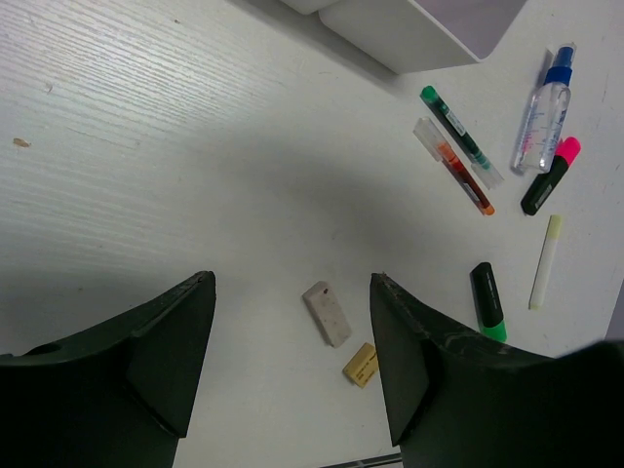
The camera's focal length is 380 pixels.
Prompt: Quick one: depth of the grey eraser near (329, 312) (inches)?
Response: Roughly 11.5in from the viewpoint.

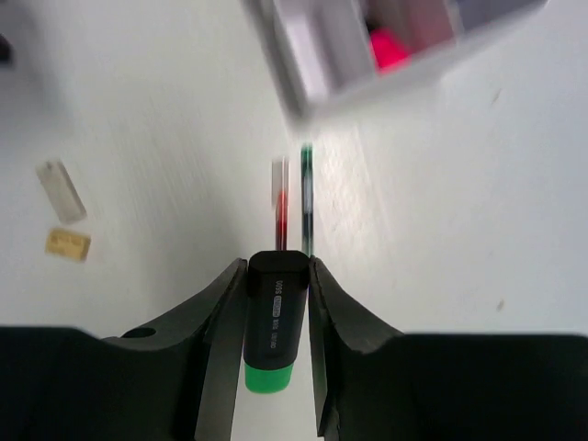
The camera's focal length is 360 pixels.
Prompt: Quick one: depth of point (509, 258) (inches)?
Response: Roughly 14.1in from the viewpoint.

